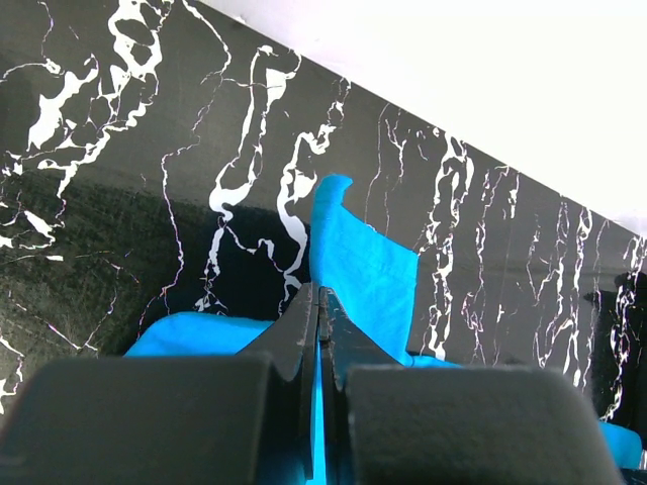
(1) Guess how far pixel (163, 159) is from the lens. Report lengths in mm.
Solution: 202 mm.
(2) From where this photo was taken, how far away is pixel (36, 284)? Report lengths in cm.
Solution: 17 cm.
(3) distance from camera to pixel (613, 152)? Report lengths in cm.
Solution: 29 cm.
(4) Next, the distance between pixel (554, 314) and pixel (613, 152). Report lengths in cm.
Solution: 18 cm.
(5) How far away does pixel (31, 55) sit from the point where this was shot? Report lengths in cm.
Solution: 17 cm.
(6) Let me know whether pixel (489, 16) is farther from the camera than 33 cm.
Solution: No.
